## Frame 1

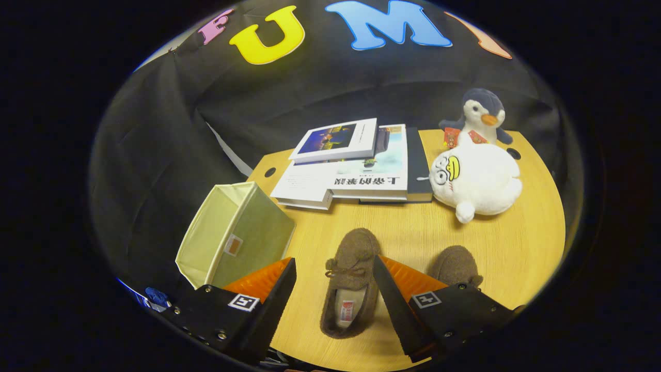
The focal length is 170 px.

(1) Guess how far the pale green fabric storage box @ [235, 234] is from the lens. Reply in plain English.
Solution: 24.4 cm or so.
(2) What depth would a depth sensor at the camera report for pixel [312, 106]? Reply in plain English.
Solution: Close to 58.5 cm.
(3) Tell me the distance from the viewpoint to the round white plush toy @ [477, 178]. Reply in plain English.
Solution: 20.6 cm from the camera.
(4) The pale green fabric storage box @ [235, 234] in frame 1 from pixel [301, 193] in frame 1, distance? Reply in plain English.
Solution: Roughly 18.3 cm in a straight line.
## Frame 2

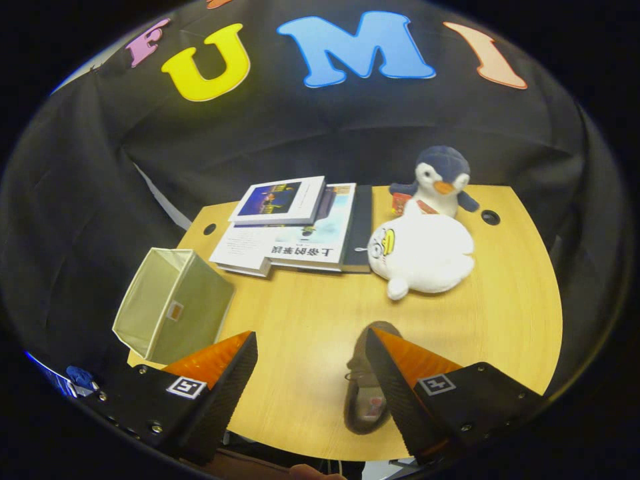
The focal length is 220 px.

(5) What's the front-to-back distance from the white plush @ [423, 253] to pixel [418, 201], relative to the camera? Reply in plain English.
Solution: 5.2 cm behind.
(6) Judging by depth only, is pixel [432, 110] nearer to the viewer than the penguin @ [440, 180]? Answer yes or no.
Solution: No.
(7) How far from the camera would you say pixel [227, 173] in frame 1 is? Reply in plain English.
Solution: Somewhere near 88.9 cm.
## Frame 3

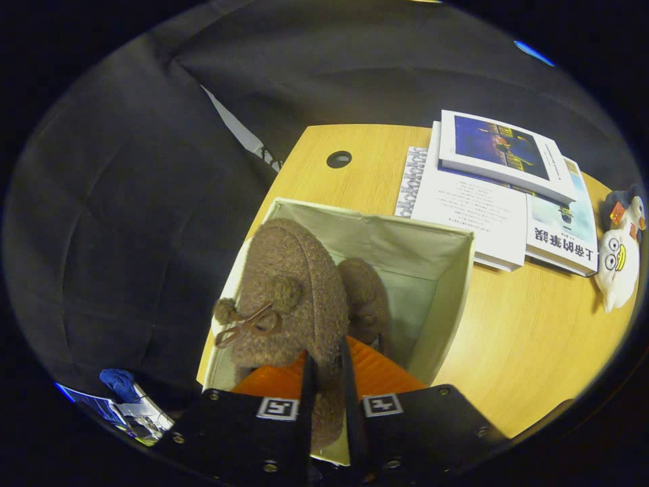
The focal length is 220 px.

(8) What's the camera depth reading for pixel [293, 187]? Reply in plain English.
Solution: Approximately 48.9 cm.
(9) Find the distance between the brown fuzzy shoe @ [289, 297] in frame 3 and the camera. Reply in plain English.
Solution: The depth is 13.0 cm.
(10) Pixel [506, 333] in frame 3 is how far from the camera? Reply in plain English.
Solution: That's 21.7 cm.
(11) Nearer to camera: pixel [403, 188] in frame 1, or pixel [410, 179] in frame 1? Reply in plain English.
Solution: Looks like pixel [403, 188] in frame 1.
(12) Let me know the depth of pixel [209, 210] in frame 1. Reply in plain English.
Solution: It's roughly 34.8 cm from the lens.
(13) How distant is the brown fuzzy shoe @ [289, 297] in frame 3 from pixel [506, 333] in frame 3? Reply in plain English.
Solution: Best guess: 32.2 cm.
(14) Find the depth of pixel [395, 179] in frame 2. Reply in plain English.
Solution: Maybe 65.8 cm.
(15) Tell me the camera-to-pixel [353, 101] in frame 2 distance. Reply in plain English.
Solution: Maybe 47.4 cm.
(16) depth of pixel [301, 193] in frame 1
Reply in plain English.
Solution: Somewhere near 38.0 cm.
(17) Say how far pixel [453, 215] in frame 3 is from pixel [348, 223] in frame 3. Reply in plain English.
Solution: They're about 15.1 cm apart.
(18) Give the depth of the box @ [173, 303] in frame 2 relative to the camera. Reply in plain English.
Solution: Roughly 31.5 cm.
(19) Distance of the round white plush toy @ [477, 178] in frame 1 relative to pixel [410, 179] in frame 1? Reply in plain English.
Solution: It comes to 14.7 cm.
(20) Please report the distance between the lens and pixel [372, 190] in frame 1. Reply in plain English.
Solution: About 31.4 cm from the camera.
